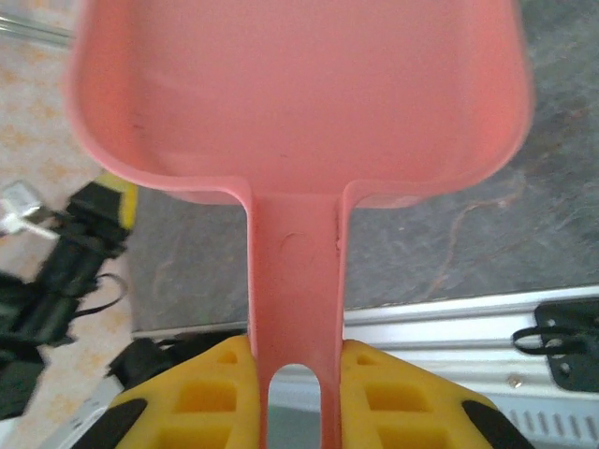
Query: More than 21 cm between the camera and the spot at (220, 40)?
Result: No
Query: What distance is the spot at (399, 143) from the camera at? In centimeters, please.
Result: 13.0 cm
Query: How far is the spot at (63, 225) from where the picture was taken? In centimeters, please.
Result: 39.6 cm
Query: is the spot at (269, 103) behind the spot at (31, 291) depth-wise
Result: No
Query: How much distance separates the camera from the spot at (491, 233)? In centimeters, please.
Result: 31.8 cm
